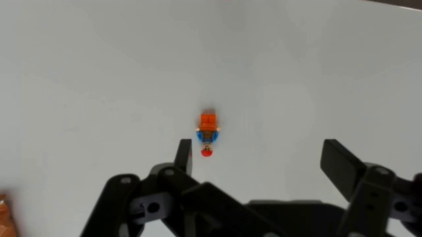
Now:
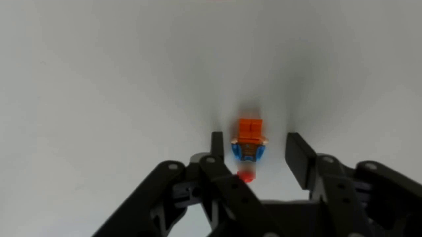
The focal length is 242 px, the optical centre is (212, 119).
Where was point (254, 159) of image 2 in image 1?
[211, 140]
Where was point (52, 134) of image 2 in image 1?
[74, 130]
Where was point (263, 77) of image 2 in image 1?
[215, 87]
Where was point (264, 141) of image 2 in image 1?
[217, 128]
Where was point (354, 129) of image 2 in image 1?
[277, 118]
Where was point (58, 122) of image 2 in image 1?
[78, 122]
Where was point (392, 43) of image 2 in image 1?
[296, 62]
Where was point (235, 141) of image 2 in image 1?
[198, 129]
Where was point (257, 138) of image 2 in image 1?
[212, 127]
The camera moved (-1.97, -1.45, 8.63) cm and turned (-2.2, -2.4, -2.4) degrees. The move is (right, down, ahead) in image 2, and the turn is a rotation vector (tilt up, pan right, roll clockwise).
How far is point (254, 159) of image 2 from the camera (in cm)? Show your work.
In image 1: (211, 140)
Lens distortion: small
Corrected for the turn = (211, 140) rotated by (2.2, 2.4, 2.4) degrees = (220, 131)
Shift in x = 220 - 254 = -34 px
Pixels from centre = 220 - 212 = 8 px
Depth = (focal length * move right - pixels from centre * move ahead) / shift = (242 * (-1.97) - 8 * 8.63) / (-34) = (-476.74 - 69.04) / (-34) = -545.78 / (-34) = 16.1 cm
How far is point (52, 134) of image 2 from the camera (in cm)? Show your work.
In image 1: (74, 130)
Lens distortion: small
Corrected for the turn = (74, 130) rotated by (2.2, 2.4, 2.4) degrees = (87, 115)
Shift in x = 87 - 52 = 35 px
Pixels from centre = 87 - 212 = -125 px
Depth = (focal length * move right - pixels from centre * move ahead) / shift = (242 * (-1.97) - (-125) * 8.63) / 35 = (-476.74 - (-1078.75)) / 35 = 602.01 / 35 = 17.2 cm
